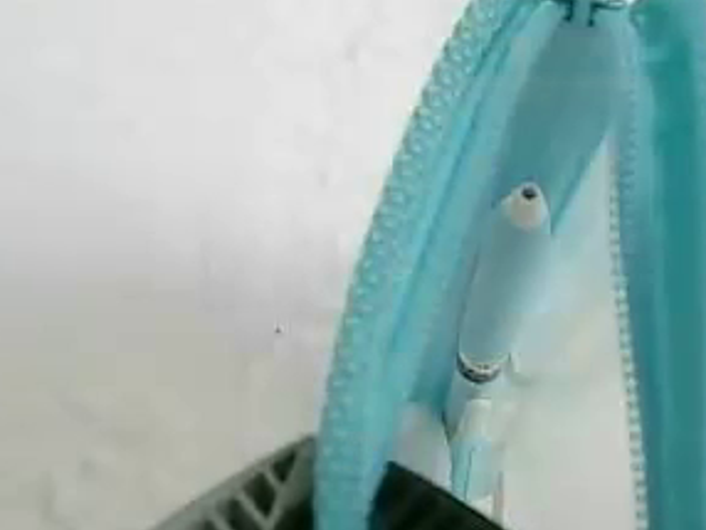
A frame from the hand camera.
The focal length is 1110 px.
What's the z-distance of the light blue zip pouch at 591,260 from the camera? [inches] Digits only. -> 13.2
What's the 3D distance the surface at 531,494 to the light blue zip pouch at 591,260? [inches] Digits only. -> 2.9
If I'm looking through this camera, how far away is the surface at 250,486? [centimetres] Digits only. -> 12.3
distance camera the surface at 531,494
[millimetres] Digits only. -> 311
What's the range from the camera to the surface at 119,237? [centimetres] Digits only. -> 35.7
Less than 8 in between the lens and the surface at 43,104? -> No.
